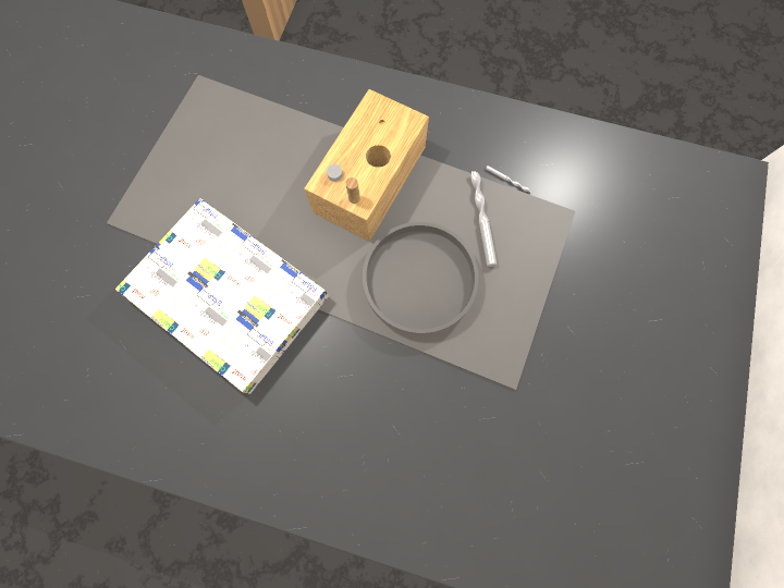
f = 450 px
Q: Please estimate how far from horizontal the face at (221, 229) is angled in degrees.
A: approximately 0°
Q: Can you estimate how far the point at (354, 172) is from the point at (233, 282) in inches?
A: approximately 7.6 inches
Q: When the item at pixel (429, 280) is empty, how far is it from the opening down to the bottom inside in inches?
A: approximately 0.7 inches
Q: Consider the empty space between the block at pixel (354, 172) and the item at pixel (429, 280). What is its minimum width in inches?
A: approximately 0.5 inches
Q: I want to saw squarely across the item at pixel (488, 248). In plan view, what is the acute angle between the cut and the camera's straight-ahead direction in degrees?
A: approximately 83°
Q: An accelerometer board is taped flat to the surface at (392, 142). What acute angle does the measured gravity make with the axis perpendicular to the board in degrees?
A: approximately 0°
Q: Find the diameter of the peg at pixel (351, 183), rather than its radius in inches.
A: approximately 0.5 inches
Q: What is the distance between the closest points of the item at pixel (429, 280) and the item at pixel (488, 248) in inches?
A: approximately 0.7 inches
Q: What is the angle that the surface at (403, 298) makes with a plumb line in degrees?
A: approximately 90°
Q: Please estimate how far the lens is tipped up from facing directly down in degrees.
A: approximately 15°
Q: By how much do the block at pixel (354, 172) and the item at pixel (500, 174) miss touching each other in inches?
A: approximately 3.4 inches
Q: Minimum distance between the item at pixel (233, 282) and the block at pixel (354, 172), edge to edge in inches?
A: approximately 3.0 inches
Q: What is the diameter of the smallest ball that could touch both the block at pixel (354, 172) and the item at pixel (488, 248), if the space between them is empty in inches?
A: approximately 2.9 inches
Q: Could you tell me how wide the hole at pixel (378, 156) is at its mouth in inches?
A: approximately 1.2 inches
